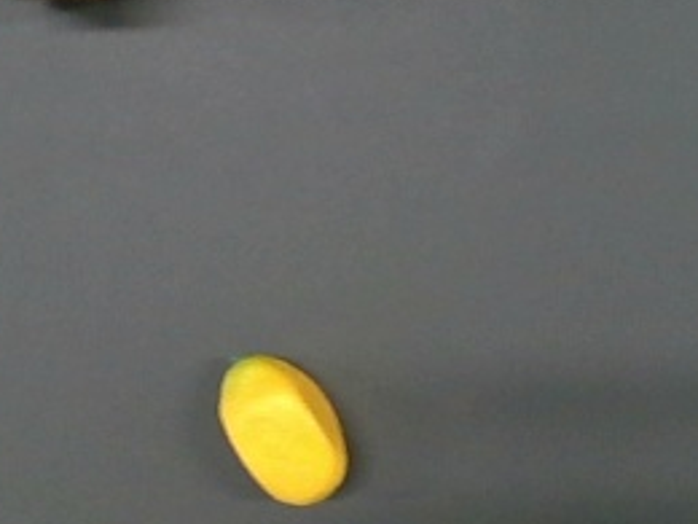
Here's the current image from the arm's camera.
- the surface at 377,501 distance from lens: 54.5 centimetres
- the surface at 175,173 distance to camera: 51.5 centimetres
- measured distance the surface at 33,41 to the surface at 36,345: 15.2 centimetres
